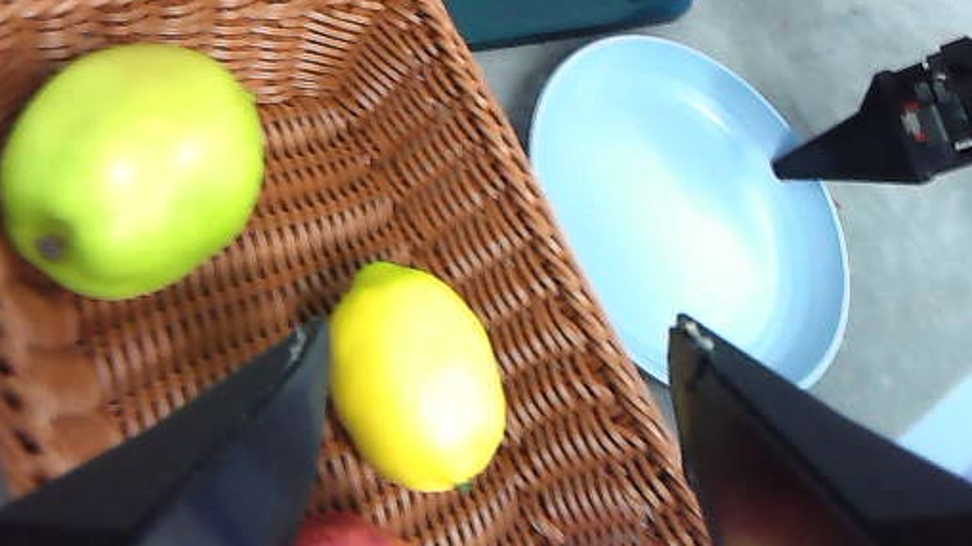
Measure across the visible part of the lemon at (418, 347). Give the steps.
True span ~ 7.3 cm
Edges: (418, 270), (418, 489)
Apparent span = 489 - 270 = 219 px
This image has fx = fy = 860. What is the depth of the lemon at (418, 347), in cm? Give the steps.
Depth = focal length * true span / apparent span = 860 * 7.3 / 219 = 28.7 cm
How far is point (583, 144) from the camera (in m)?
0.454
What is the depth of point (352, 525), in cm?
27.2
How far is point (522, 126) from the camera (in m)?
0.440
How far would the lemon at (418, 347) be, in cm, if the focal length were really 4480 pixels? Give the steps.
Depth = focal length * true span / apparent span = 4480 * 7.3 / 219 = 149.3 cm
